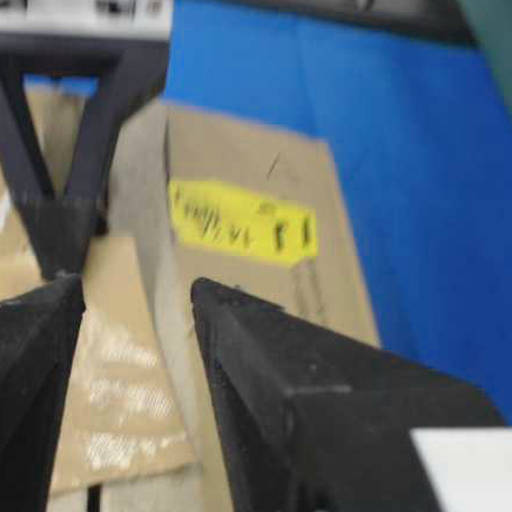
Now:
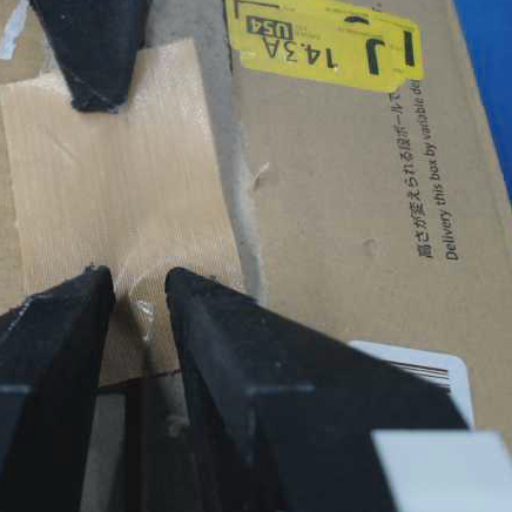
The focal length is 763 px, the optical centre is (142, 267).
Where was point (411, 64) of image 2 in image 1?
[308, 243]
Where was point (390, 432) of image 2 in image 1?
on the gripper
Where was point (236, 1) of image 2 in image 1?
[177, 193]
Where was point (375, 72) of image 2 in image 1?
[280, 249]
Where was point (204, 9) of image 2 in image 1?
[150, 200]
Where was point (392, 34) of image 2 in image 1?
[294, 219]
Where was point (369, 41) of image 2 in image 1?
[276, 224]
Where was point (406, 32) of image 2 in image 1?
[305, 218]
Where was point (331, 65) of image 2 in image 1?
[248, 243]
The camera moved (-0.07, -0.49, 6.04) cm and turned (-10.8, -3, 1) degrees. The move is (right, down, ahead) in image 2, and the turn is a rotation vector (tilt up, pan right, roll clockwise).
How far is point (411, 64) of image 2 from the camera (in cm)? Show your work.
Match in image 1: (308, 243)
Lens distortion: small
Without the rotation = (308, 243) rotated by (10.8, 3, -1) degrees = (353, 92)
Shift in x = 353 - 411 = -58 px
Pixels from centre = 353 - 142 = 211 px
Depth = (focal length · move right - pixels from centre · move ahead) / shift = (763 · (-0.07) - 211 · 6.04) / (-58) = (-53.41 - 1274.44) / (-58) = -1327.85 / (-58) = 22.9 cm
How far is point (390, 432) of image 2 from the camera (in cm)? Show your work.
Match in image 1: it moves with the camera, so can't triangulate
Depth ≈ 8.6 cm
